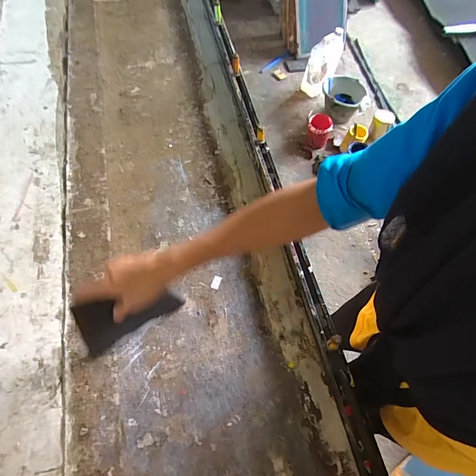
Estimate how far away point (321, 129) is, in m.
1.679
